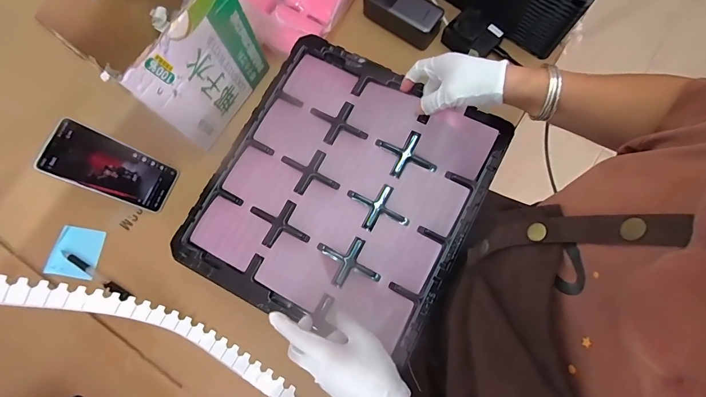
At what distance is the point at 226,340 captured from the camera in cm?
53.1

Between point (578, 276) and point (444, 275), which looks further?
point (444, 275)

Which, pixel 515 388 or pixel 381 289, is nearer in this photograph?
pixel 515 388

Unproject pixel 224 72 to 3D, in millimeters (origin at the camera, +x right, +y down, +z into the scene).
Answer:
(-191, -187, 535)

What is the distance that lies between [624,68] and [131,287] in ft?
8.277

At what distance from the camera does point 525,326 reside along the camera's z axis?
30.7 cm

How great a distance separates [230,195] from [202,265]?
10.0 centimetres

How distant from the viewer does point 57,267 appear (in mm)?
558

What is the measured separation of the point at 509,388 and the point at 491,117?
0.332 metres

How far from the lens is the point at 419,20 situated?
57.4 cm

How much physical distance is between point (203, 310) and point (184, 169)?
0.227m

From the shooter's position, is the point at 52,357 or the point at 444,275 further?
the point at 52,357

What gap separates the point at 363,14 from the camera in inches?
24.85

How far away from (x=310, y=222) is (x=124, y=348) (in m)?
0.362

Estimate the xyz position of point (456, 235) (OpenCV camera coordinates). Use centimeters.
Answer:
(13.4, 4.9, 46.8)

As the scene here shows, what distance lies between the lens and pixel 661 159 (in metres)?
0.264

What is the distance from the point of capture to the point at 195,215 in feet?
1.600

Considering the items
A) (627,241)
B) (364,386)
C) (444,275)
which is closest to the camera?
(627,241)

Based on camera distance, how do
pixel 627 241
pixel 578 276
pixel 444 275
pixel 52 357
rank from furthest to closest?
1. pixel 52 357
2. pixel 444 275
3. pixel 578 276
4. pixel 627 241

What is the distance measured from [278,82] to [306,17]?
166mm

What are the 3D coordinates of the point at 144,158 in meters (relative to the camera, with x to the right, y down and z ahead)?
(-0.315, -0.061, 0.545)

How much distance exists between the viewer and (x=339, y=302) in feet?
1.494

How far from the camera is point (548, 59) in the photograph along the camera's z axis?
61.8cm
